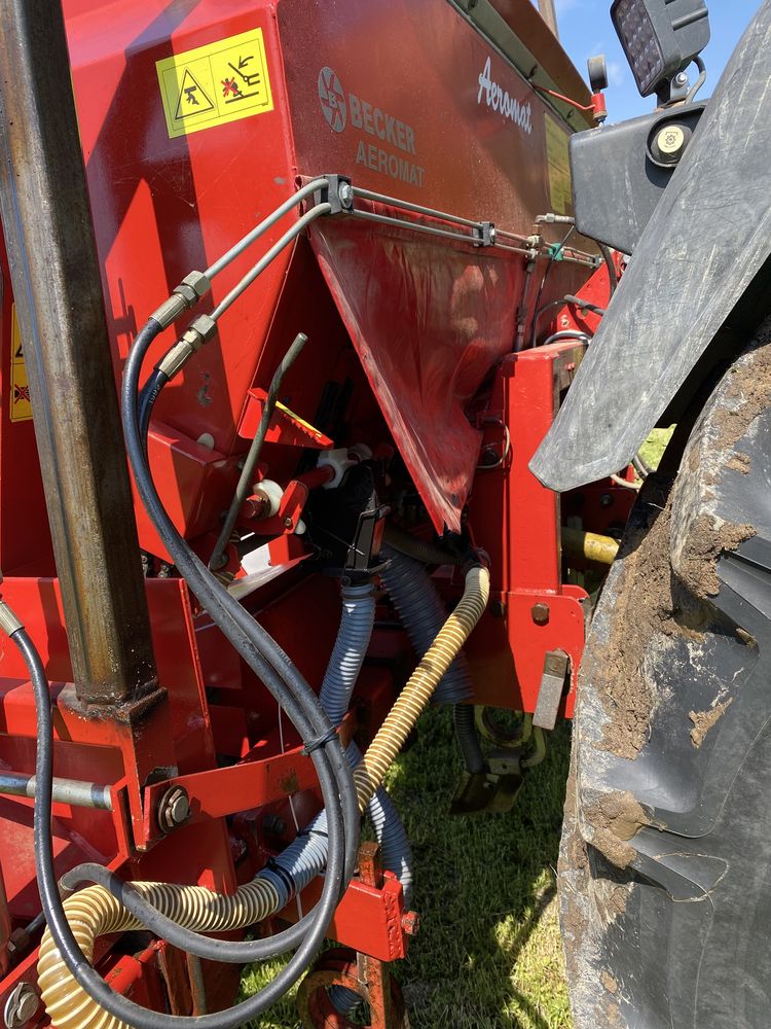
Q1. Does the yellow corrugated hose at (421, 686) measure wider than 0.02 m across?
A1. Yes.

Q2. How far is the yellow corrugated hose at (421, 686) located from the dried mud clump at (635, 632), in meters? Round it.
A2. 0.4 m.

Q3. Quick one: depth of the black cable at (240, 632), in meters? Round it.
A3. 1.2 m.

